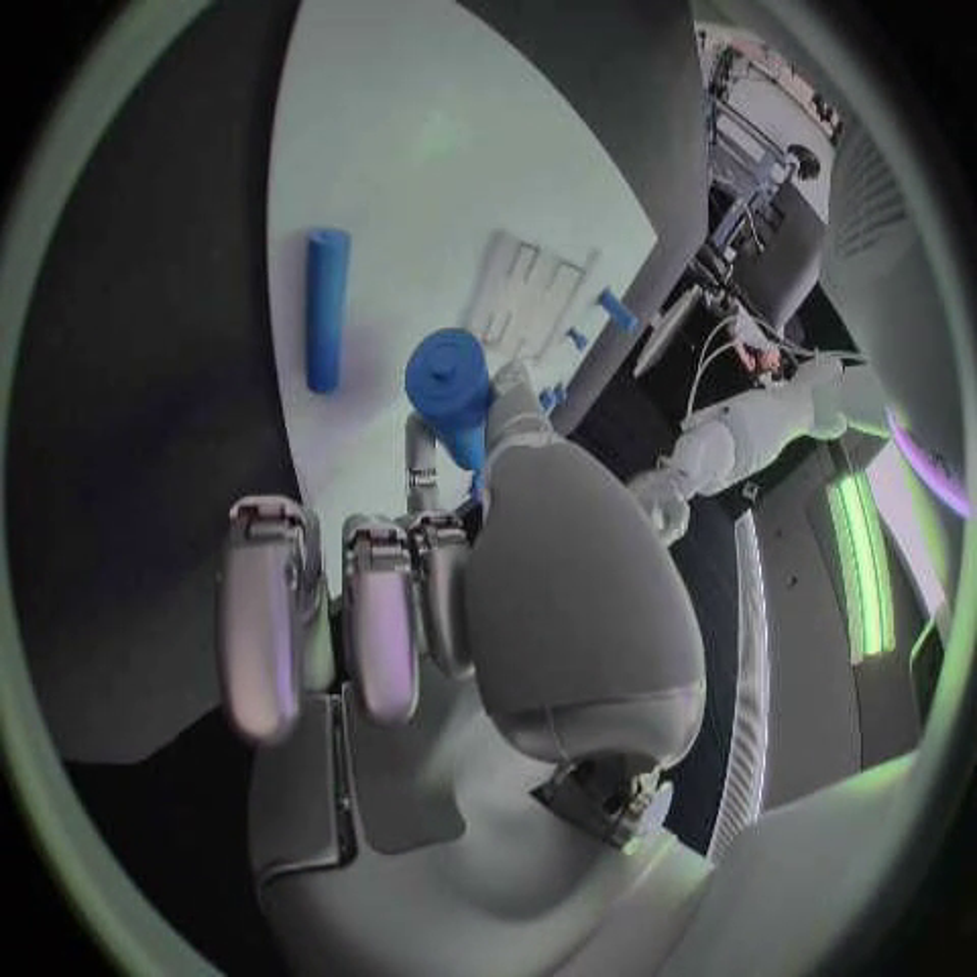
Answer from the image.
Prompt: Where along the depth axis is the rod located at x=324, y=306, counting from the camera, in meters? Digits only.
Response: 0.072

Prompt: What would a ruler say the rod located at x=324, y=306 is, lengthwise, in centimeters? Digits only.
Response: 4.7

